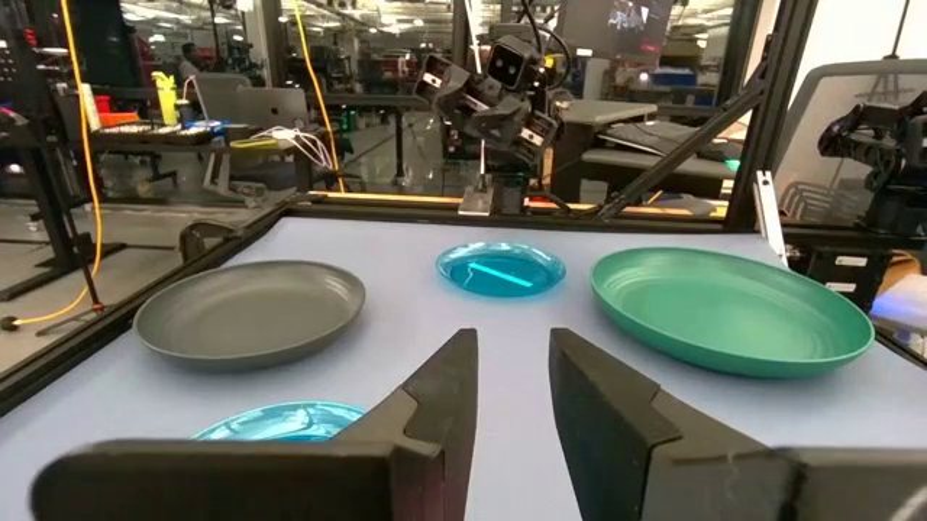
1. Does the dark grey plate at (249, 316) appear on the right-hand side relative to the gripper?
No.
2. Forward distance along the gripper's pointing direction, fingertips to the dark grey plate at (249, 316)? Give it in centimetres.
31.9 cm.
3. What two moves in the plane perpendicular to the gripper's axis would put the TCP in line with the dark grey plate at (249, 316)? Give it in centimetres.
22.6 cm left / 14.8 cm down.
